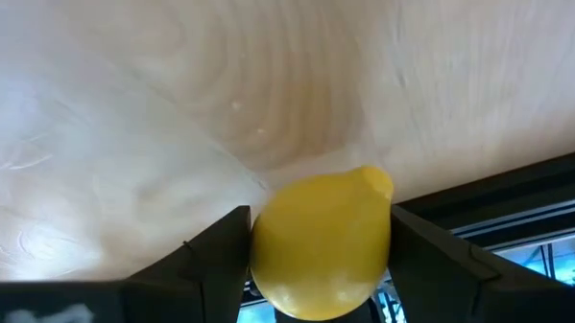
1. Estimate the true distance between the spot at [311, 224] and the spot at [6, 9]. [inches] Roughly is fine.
3 inches
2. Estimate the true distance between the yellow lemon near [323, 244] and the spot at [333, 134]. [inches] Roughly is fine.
2 inches
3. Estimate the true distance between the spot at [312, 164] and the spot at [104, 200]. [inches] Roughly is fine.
4 inches
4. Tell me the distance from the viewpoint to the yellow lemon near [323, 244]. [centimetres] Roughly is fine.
9 centimetres
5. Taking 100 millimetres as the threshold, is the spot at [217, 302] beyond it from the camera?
nope
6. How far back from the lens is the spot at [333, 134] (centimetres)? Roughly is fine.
12 centimetres
